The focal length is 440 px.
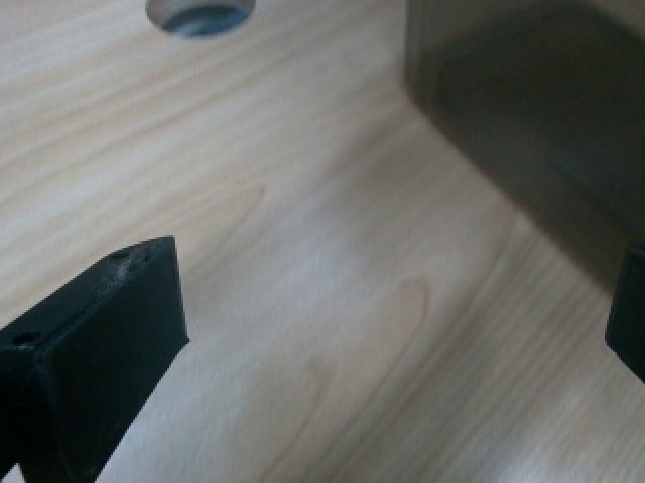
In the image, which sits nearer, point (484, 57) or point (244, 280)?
point (244, 280)

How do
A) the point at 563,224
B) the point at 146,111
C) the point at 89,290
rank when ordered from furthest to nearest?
the point at 146,111
the point at 563,224
the point at 89,290

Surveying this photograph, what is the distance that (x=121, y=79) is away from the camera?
0.609ft

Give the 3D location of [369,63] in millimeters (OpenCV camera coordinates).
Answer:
(21, -78, 191)

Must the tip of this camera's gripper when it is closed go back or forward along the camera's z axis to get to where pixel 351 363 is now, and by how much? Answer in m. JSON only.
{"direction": "forward", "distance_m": 0.019}

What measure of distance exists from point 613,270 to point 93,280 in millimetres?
155

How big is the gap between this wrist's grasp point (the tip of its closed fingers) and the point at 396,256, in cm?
3.6

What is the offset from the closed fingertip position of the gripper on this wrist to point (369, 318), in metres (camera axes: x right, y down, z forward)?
(-0.003, 0.017, 0.025)

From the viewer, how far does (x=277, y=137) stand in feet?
0.563

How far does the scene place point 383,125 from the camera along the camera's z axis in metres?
0.174

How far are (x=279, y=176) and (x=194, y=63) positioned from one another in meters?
0.070

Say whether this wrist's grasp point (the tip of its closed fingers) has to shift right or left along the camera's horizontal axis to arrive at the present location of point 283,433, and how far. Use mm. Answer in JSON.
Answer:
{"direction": "left", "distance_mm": 29}

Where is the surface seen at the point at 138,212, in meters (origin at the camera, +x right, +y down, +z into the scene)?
(-0.063, -0.010, 0.156)

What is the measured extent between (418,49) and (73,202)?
0.154 metres

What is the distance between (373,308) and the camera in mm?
139

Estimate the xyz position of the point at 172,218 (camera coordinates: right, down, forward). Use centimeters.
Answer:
(-5.1, -0.8, 15.5)

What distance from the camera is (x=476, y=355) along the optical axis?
132 millimetres

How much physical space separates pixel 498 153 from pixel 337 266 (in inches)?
3.16

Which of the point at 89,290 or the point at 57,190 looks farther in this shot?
the point at 57,190

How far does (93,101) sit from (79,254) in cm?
6.9

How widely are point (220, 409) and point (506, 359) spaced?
8.6 centimetres

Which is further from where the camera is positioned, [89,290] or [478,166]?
[478,166]

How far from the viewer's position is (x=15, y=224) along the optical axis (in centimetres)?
15.4

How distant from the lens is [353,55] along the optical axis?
0.193 m

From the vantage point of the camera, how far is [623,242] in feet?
0.488

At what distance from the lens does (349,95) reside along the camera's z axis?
0.596 feet

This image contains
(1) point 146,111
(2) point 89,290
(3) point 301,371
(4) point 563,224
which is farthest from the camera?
(1) point 146,111
